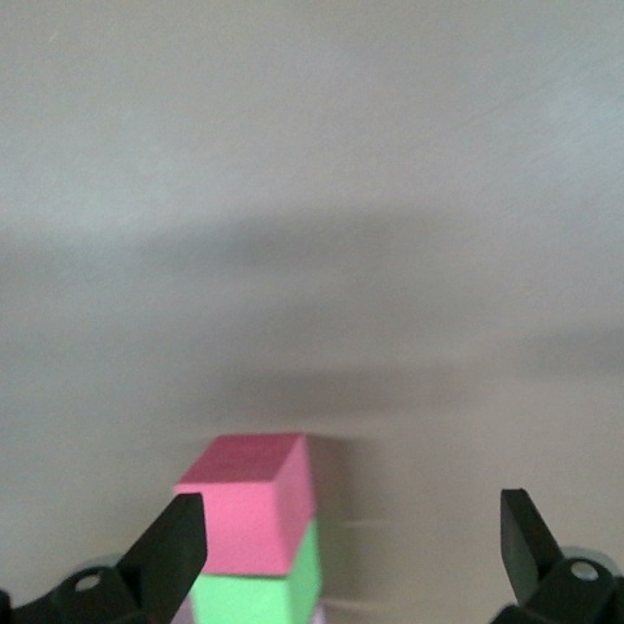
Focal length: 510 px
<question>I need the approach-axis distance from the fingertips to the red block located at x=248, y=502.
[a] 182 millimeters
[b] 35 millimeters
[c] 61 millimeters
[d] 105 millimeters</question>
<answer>d</answer>
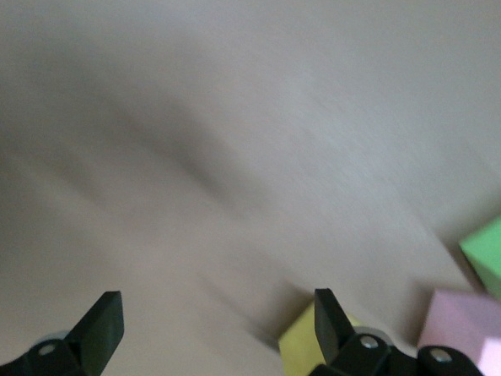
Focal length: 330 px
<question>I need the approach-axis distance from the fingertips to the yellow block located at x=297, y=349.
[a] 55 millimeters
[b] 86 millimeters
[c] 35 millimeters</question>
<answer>b</answer>
